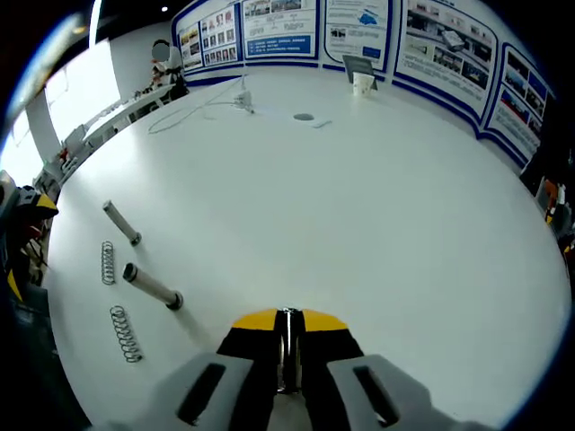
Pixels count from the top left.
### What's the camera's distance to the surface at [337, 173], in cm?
about 21.4 cm

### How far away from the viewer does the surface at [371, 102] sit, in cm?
about 44.5 cm

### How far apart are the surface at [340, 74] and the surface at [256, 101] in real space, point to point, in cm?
about 172.5 cm

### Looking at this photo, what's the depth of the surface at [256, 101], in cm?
about 41.4 cm

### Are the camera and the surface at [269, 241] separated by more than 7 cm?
yes

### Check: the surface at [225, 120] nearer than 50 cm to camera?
yes

